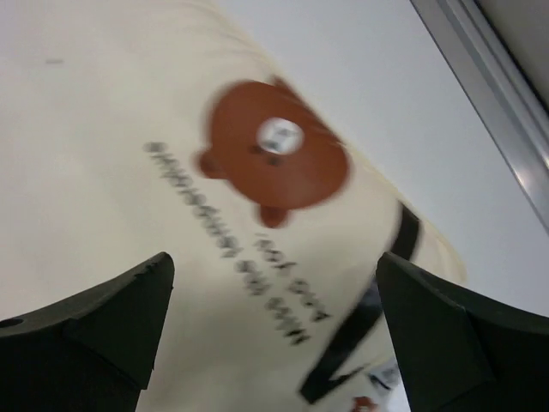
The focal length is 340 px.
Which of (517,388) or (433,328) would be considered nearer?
(517,388)

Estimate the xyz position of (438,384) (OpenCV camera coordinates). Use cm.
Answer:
(4.4, 4.9, 9.3)

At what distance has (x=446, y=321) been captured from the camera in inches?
3.46

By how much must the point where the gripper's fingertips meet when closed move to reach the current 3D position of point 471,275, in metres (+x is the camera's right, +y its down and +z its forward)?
(0.149, 0.028, 0.106)

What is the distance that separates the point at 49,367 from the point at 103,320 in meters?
0.021

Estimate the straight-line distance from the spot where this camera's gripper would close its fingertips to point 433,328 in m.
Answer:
0.071

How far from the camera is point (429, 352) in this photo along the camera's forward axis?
9.8cm

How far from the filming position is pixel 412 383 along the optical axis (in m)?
0.111

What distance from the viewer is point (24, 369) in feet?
0.203

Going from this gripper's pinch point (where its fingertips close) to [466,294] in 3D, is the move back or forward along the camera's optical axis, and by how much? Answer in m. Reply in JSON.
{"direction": "back", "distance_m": 0.054}

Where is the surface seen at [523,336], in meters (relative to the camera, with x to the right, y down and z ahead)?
(0.045, 0.023, 0.061)

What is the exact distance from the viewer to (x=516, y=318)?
0.076m

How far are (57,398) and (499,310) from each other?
0.339ft

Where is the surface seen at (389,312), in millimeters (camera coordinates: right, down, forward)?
(44, 41, 132)

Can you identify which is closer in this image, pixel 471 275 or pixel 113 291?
pixel 113 291

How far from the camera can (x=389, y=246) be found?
0.838 ft

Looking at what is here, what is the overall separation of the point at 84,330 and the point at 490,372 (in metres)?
0.092

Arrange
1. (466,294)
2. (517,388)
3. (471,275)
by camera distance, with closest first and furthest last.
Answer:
(517,388)
(466,294)
(471,275)

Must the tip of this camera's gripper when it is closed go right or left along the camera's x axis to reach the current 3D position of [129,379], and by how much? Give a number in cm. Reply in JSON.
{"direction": "left", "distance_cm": 4.5}

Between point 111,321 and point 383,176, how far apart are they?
9.06 inches

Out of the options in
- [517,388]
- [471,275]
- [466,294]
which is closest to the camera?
[517,388]

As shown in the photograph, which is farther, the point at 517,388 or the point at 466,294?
the point at 466,294

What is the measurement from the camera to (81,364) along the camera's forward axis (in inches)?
3.13

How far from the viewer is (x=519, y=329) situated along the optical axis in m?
0.065

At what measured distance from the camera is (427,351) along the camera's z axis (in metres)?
0.099

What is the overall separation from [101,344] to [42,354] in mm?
23

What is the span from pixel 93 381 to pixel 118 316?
0.018 meters
